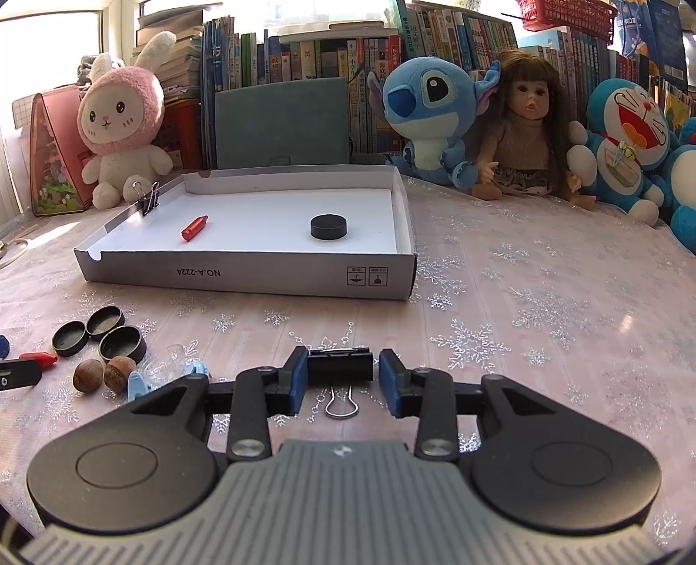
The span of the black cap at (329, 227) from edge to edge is 3 cm.
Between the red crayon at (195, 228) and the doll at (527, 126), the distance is 45 cm.
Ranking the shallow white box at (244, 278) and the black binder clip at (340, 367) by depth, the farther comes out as the shallow white box.
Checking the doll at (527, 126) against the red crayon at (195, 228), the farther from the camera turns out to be the doll.
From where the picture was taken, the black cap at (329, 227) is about 29 cm away.
